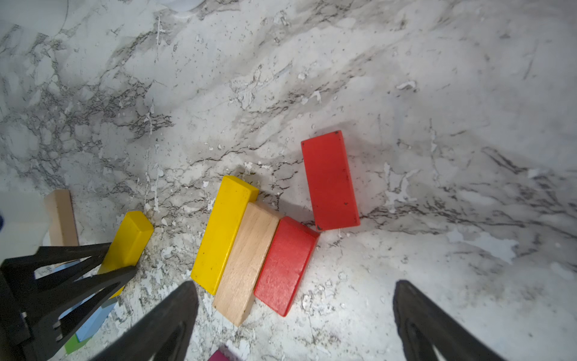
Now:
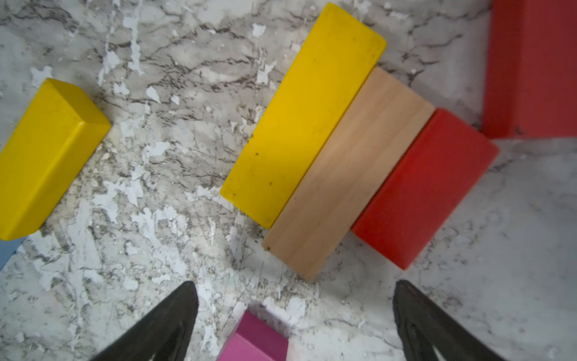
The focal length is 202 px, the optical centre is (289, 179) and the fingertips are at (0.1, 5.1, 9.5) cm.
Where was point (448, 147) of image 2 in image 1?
[288, 240]
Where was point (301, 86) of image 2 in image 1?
[218, 216]
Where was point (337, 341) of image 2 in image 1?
out of view
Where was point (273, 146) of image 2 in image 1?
[210, 247]
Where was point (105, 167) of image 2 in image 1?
[145, 263]
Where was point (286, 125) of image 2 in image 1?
[214, 236]
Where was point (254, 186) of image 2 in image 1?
[204, 271]
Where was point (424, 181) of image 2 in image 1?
[281, 261]
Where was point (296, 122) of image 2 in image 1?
[218, 234]
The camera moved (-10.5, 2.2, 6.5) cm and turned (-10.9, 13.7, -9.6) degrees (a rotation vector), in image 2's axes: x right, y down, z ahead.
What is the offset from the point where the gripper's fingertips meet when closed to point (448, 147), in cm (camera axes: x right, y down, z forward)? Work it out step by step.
In image 1: (288, 240)
Lens distortion: small
Corrected for the turn = (288, 240) rotated by (10.9, -13.7, 9.6) degrees = (233, 196)
Parallax in x = 233 - 448 = -215 px
Pixels from centre = 233 - 289 = -56 px
Depth = (focal length * move right - pixels from centre * move ahead) / parallax = (202 * (-10.5) - (-56) * 6.5) / (-215) = (-2121 - (-364)) / (-215) = -1757 / (-215) = 8.2 cm
Right of the camera = (x - centre x) * depth / focal length = (448 - 289) * 8.2 / 202 = 6.5 cm
Down from the camera = (y - centre y) * depth / focal length = (147 - 179) * 8.2 / 202 = -1.3 cm
From the fingertips = (right, down, depth) - fingertips = (6.5, -1.3, 8.2) - (0.1, 5.1, 9.5) = (6.4, -6.4, -1.3) cm
Between the fingers? no
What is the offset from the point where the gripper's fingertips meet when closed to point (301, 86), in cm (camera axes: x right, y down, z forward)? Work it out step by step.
In image 1: (218, 216)
Lens distortion: small
Corrected for the turn = (218, 216) rotated by (10.9, -13.7, 9.6) degrees = (156, 161)
Parallax in x = 156 - 301 = -145 px
Pixels from centre = 156 - 289 = -133 px
Depth = (focal length * move right - pixels from centre * move ahead) / parallax = (202 * (-10.5) - (-133) * 6.5) / (-145) = (-2121 - (-864.5)) / (-145) = -1256.5 / (-145) = 8.7 cm
Right of the camera ≈ 0.5 cm
Down from the camera ≈ -3.7 cm
From the fingertips = (right, down, depth) - fingertips = (0.5, -3.7, 8.7) - (0.1, 5.1, 9.5) = (0.4, -8.8, -0.8) cm
Between the fingers? no
